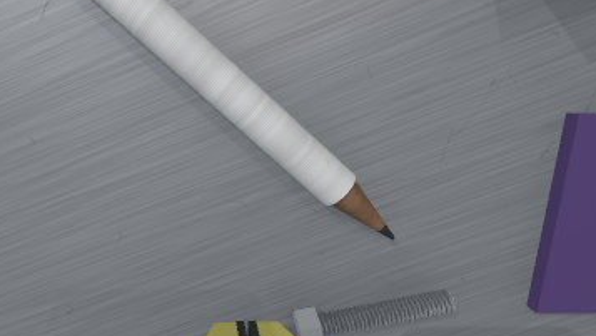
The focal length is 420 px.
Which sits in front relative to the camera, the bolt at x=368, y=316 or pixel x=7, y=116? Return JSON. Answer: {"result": "pixel x=7, y=116"}
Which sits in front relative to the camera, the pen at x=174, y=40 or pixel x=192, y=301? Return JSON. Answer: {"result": "pen at x=174, y=40"}
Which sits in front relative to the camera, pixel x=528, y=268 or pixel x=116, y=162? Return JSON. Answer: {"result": "pixel x=116, y=162"}
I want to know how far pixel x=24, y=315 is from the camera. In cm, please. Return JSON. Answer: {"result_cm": 9.6}
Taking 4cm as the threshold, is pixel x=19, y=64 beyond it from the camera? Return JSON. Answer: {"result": true}
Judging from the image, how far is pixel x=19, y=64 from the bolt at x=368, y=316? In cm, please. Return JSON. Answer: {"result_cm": 10.0}
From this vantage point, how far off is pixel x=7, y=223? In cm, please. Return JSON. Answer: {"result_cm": 9.0}
